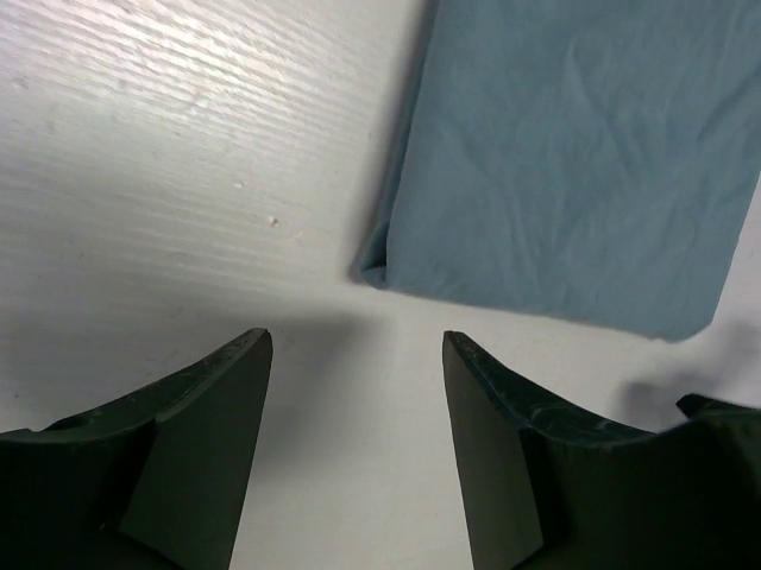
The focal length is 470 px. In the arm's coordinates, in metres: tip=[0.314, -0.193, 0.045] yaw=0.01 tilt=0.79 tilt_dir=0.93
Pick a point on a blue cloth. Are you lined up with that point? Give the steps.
Blue cloth: pixel (572, 181)
Going straight down, the gripper lands at: (314, 314)
Offset right in the image ≈ 0.109 m
Offset up in the image ≈ 0.047 m
Image right, in the arm's axes = (cos(yaw), sin(yaw)) = (cos(0.01), sin(0.01)) = (1.000, 0.010)
Image up, in the arm's axes = (-sin(yaw), cos(yaw)) = (-0.010, 1.000)
Move = offset right × image right + offset up × image up = 0.109 × (1.000, 0.010) + 0.047 × (-0.010, 1.000) = (0.109, 0.048) m
Target = tip + move = (0.314, -0.193) + (0.109, 0.048) = (0.423, -0.145) m
Distance to move = √(0.109² + 0.048²) = 0.119 m
Lined up (within 0.02 m)? 0.119 ≥ 0.02, so no
